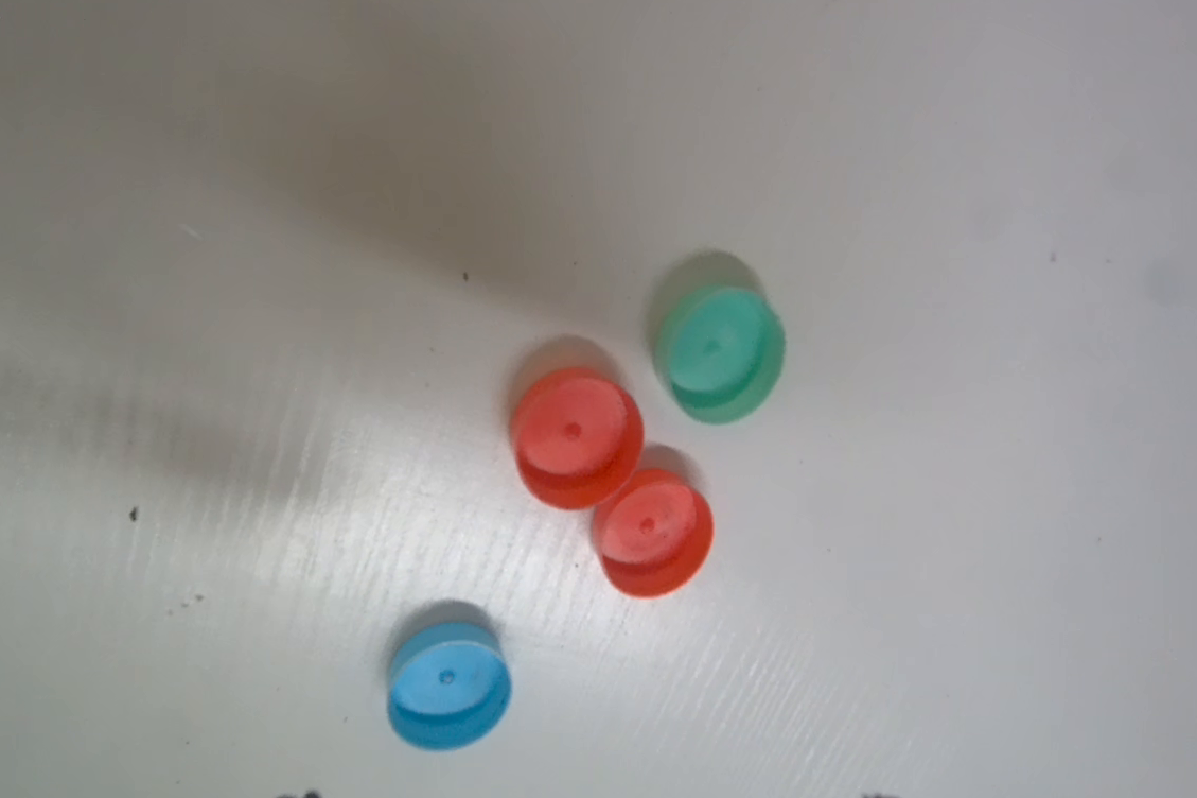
- Planning a pinch grasp: is the green cap at (x=720, y=351) narrower than the 60mm finger gap?
(A) Yes
(B) No
- A
- the matte white worktop at (x=15, y=131) or the green cap at (x=720, y=351) nearer to camera
(A) the green cap
(B) the matte white worktop
- B
- What's the camera depth reading for the blue cap at (x=449, y=688)?
(A) 156mm
(B) 43mm
(C) 82mm
(D) 297mm
- A
